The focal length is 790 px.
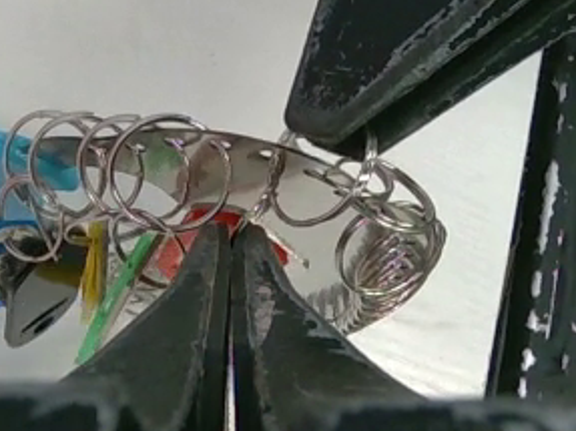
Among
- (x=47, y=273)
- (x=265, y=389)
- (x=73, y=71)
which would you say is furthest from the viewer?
(x=73, y=71)

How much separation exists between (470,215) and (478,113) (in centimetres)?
5.2

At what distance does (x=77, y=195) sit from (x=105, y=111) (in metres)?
0.161

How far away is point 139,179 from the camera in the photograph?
0.145 metres

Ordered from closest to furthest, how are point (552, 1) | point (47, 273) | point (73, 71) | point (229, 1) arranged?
point (552, 1) → point (47, 273) → point (73, 71) → point (229, 1)

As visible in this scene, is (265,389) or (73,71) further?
(73,71)

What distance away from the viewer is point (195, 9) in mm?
336

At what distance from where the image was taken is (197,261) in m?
0.121

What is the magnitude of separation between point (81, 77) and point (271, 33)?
0.289 feet

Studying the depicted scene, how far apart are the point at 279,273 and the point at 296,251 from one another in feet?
0.119

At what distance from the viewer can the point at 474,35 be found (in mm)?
110

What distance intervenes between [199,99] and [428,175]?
0.349 ft

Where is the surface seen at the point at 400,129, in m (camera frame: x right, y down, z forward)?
(0.018, -0.014, 0.124)

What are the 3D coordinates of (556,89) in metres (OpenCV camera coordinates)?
(0.131, -0.062, 0.386)

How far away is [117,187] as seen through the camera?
149 mm

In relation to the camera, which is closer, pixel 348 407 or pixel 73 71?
pixel 348 407

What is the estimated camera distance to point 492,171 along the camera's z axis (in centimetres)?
36.1

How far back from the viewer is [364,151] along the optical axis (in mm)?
127

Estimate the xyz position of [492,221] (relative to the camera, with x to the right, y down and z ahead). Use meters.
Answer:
(0.090, 0.002, 0.353)

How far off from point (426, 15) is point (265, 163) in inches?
1.74

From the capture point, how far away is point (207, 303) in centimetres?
10.3

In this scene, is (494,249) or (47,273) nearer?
(47,273)

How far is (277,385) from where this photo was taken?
78mm
